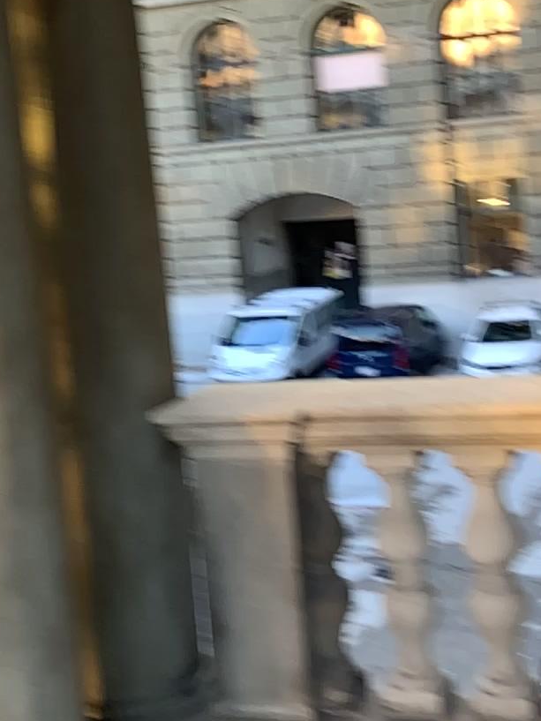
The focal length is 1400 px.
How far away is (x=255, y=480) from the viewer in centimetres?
350

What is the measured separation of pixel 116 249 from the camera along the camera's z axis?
359cm

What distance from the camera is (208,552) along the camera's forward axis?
364cm

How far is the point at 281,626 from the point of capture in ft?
11.8

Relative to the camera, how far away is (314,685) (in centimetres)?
368

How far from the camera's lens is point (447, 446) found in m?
3.40

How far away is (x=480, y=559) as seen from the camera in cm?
347

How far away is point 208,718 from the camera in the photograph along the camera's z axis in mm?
3713
